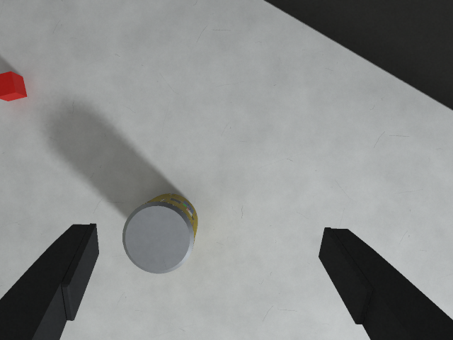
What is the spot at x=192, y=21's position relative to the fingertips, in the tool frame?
left 0.1 centimeters; up 7.2 centimeters; forward 38.8 centimeters
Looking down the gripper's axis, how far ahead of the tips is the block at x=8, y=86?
approximately 34.3 centimeters
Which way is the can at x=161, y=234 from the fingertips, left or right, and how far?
left 3.5 centimeters
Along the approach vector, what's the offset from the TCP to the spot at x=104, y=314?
approximately 24.4 centimeters
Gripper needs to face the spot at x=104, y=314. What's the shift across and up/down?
left 12.1 centimeters; down 29.1 centimeters
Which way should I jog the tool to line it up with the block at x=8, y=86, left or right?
left
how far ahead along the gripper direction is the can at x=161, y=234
approximately 18.8 centimeters
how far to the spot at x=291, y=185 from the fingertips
approximately 34.5 centimeters
